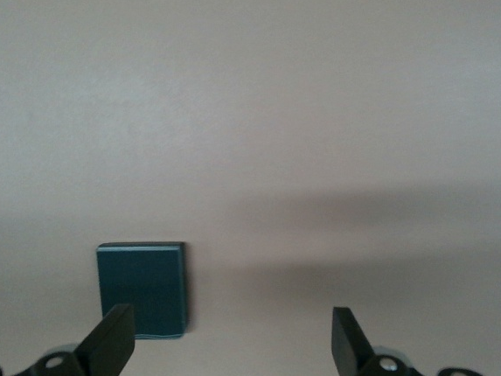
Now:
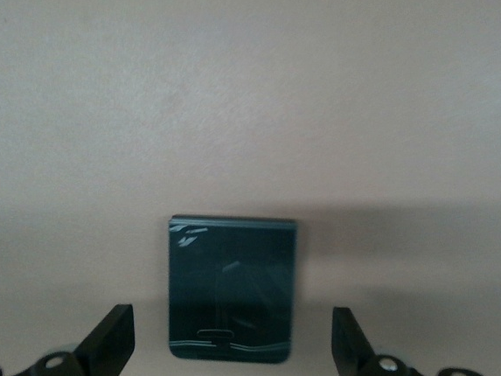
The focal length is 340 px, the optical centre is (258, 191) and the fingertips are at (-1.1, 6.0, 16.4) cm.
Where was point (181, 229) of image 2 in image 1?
[106, 254]
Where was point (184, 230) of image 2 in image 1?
[108, 255]
